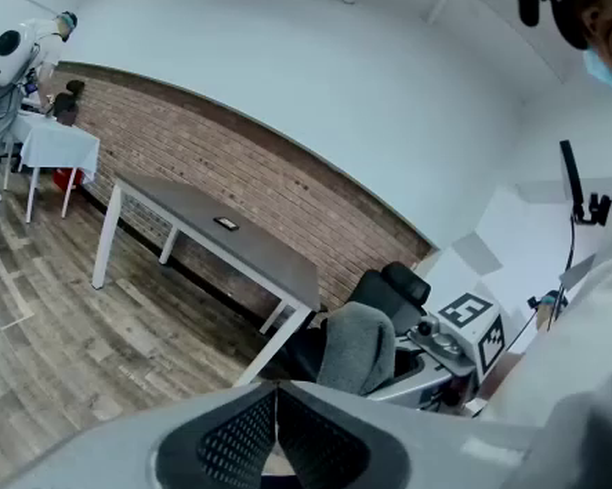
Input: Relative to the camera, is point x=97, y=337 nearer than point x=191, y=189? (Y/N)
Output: Y
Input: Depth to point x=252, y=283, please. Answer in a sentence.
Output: Its depth is about 1.77 meters.
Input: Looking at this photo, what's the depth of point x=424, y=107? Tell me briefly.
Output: Around 1.46 meters.
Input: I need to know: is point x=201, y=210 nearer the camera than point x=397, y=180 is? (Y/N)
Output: Y
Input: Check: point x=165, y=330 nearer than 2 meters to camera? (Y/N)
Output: Y
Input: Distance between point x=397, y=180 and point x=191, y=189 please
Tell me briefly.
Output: ~1.53 meters
